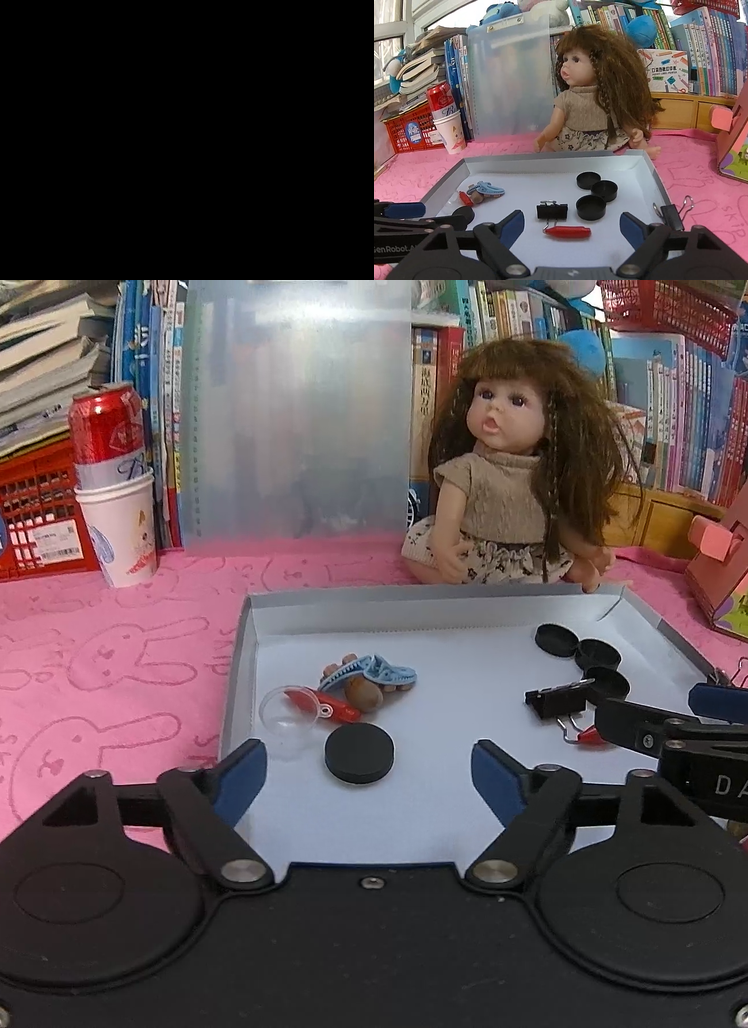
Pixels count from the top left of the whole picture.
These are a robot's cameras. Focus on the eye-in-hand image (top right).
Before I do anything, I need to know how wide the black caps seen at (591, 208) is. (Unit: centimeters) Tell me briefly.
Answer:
3.3 centimeters, roughly.
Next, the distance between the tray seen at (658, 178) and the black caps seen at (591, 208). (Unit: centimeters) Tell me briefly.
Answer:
Close to 8.5 centimeters.
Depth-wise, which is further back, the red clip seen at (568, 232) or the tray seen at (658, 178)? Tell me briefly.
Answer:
Probably the tray.
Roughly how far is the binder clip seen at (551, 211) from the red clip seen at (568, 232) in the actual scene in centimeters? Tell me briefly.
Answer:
roughly 3.5 centimeters
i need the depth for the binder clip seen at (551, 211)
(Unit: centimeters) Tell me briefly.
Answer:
21.0 centimeters or so.
